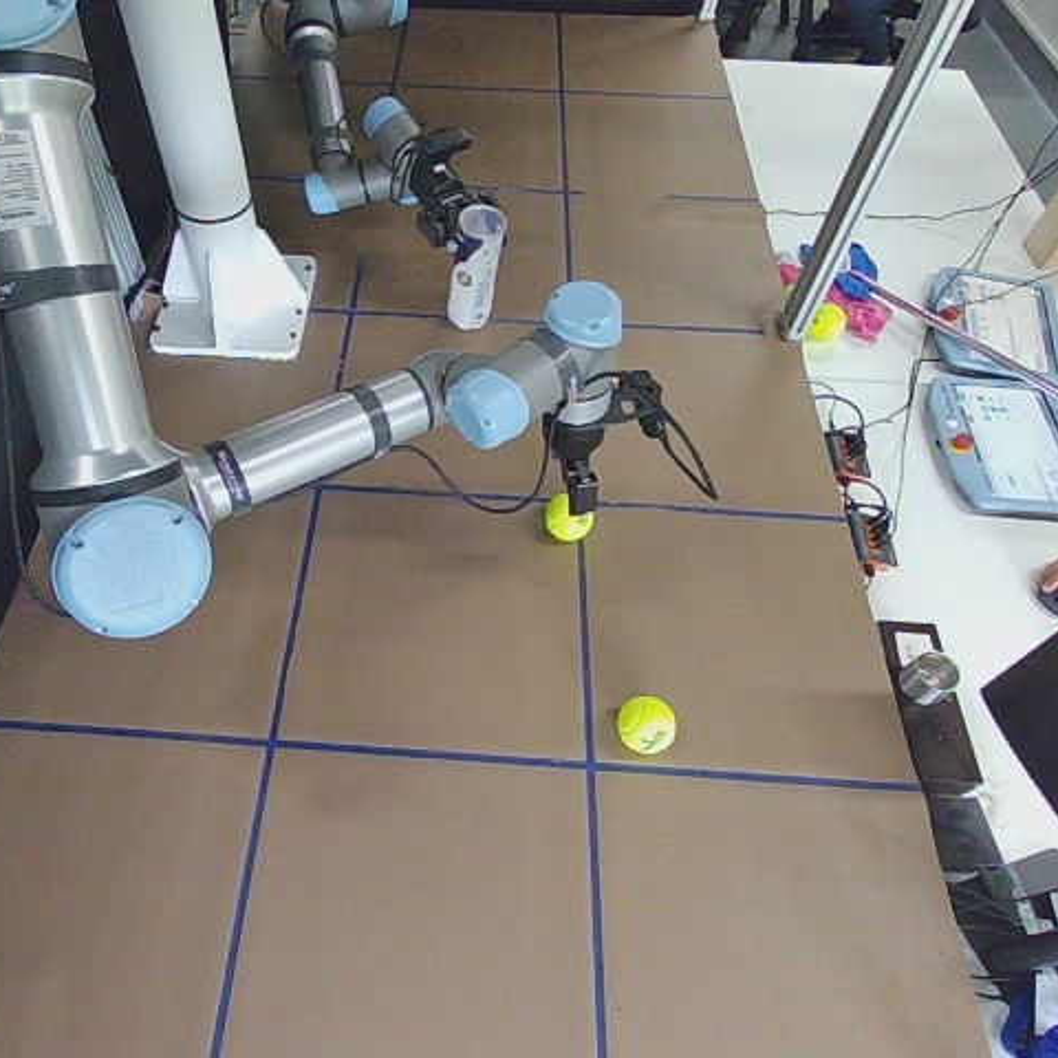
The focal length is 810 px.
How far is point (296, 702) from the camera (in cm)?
105.5
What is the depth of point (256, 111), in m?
1.87
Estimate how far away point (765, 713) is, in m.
1.04
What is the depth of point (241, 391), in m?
1.37
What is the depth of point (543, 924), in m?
0.91
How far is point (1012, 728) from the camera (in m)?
0.98
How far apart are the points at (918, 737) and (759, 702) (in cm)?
20.9
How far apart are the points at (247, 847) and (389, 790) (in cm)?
17.6
